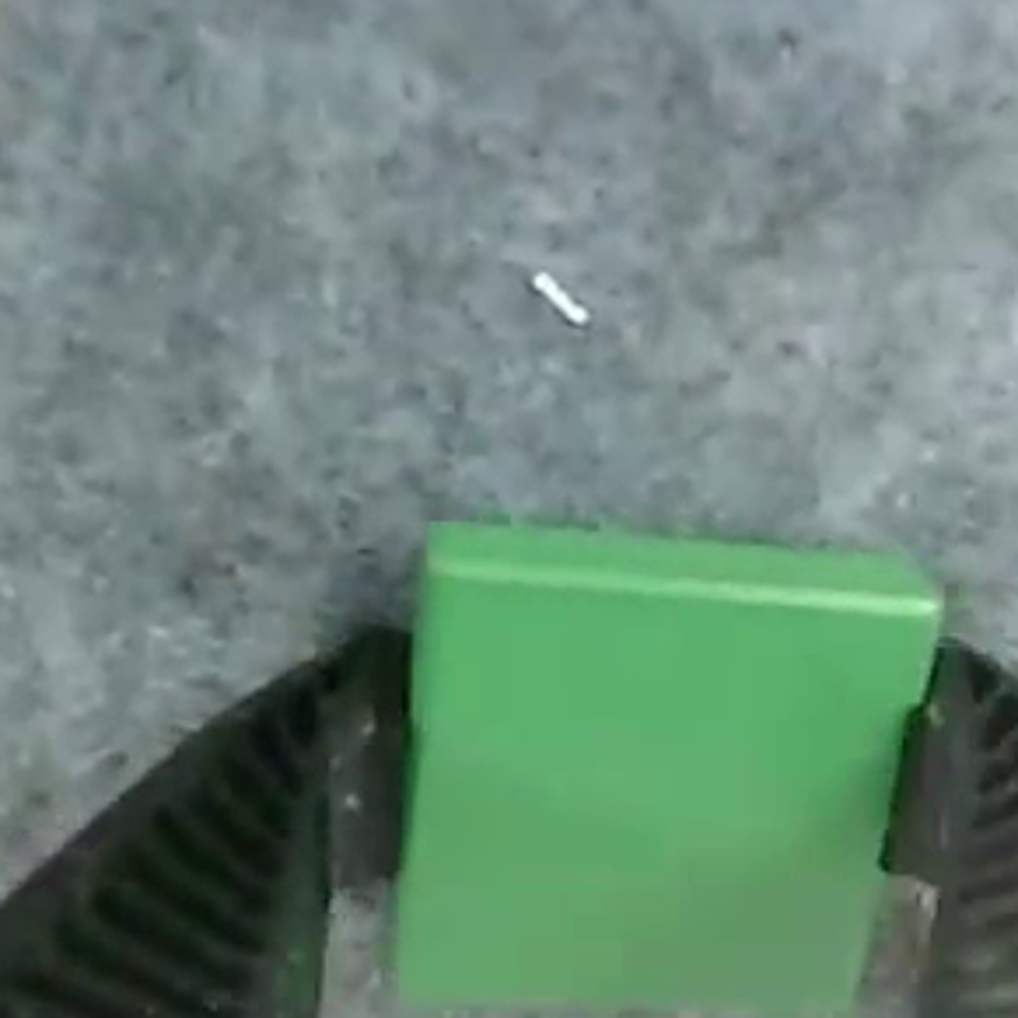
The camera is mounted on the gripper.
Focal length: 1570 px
[INFO] grip width for the green square: 1.4 in
[INFO] distance camera to the green square: 4.5 in
